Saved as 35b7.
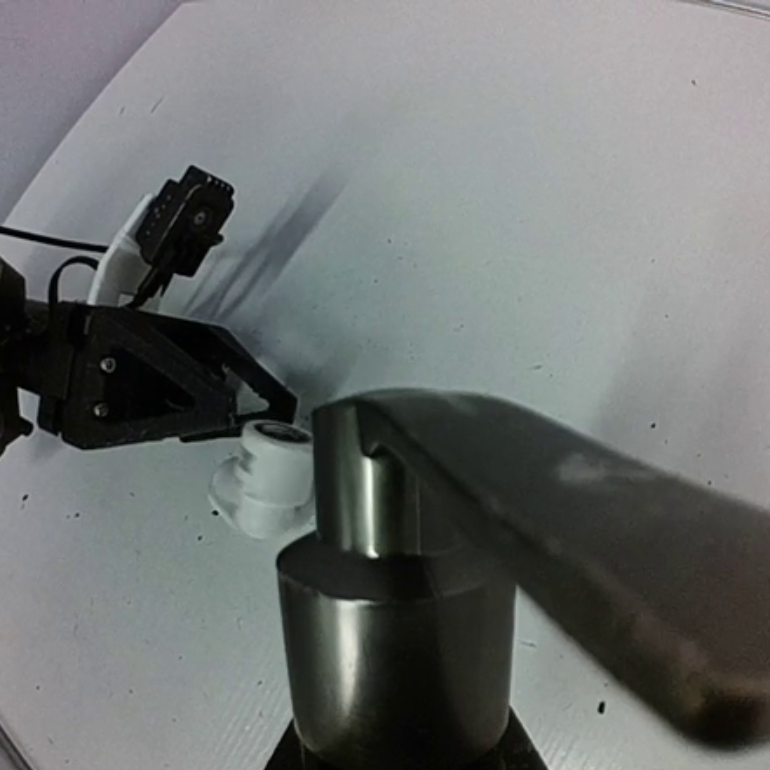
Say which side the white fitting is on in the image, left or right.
Left.

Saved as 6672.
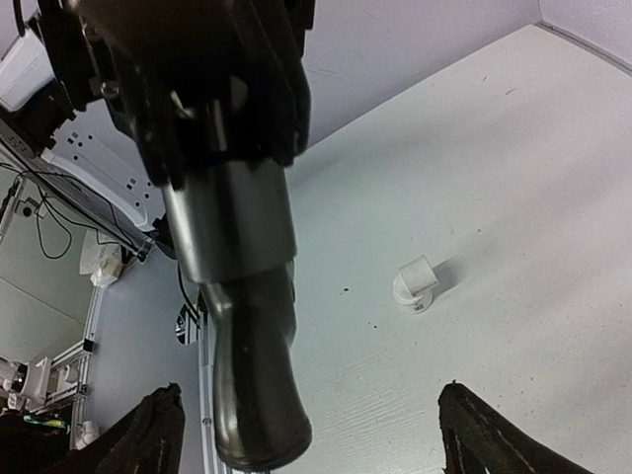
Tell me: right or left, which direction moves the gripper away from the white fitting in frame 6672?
Left.

